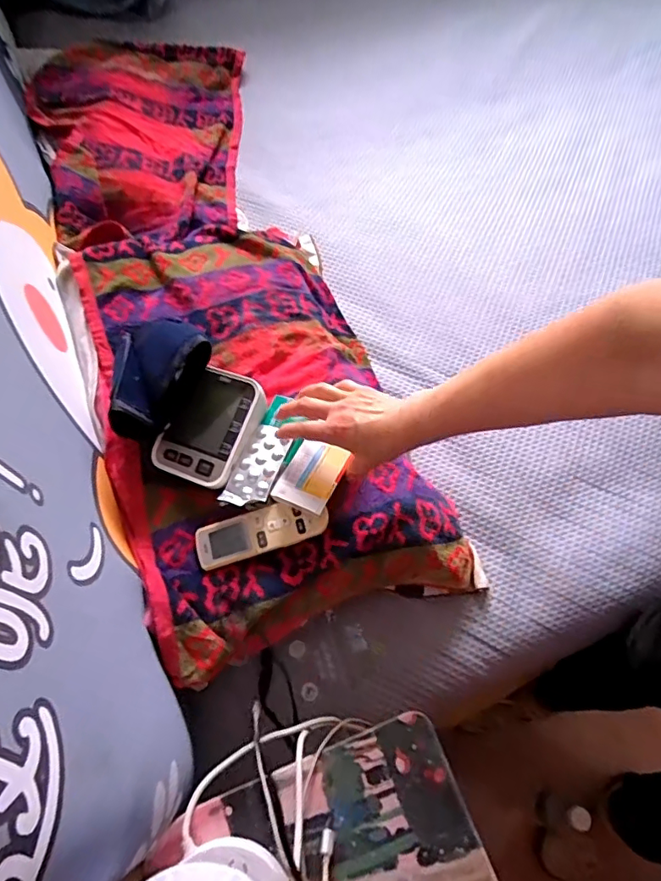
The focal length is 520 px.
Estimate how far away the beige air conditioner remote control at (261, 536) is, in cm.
61.5
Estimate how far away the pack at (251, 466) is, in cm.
63.9
